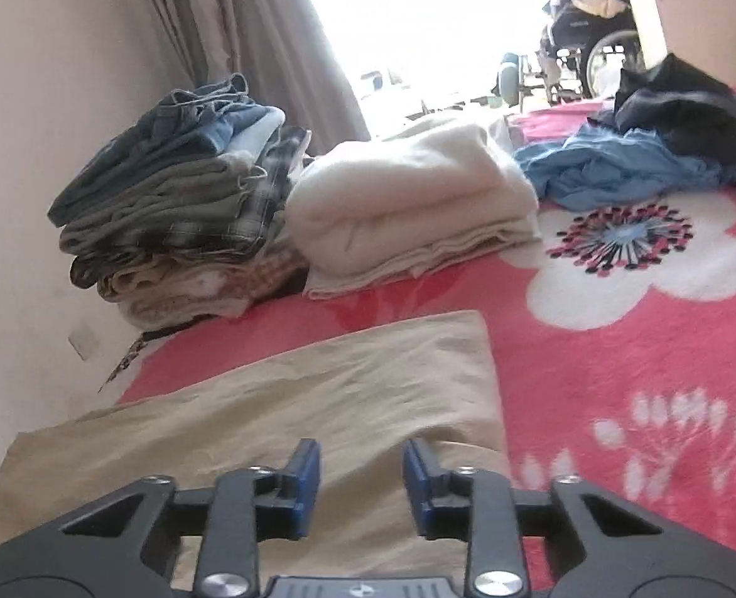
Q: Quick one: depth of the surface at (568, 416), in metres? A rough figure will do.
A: Depth: 0.23 metres.
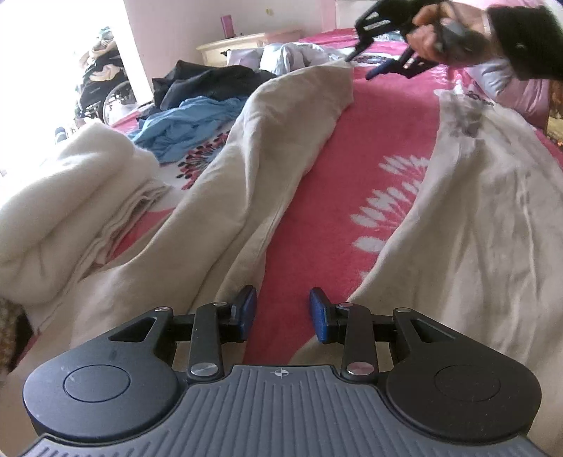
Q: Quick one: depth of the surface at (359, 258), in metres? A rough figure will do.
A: Depth: 0.17 metres.
